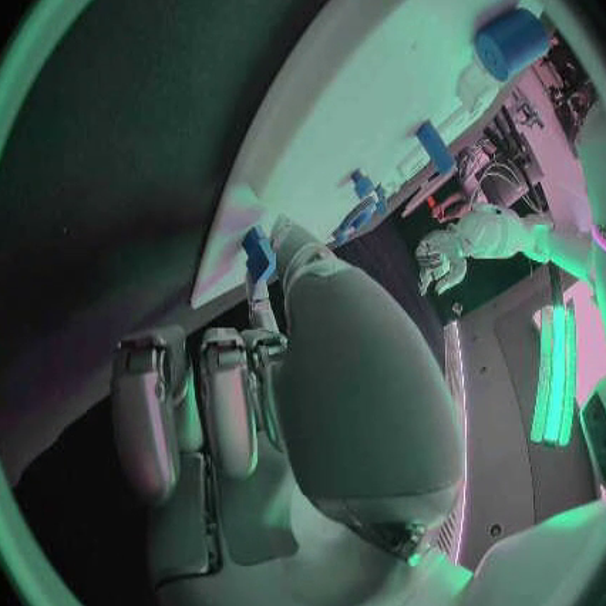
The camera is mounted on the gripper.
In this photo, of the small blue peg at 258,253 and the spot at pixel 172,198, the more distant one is the small blue peg at 258,253.
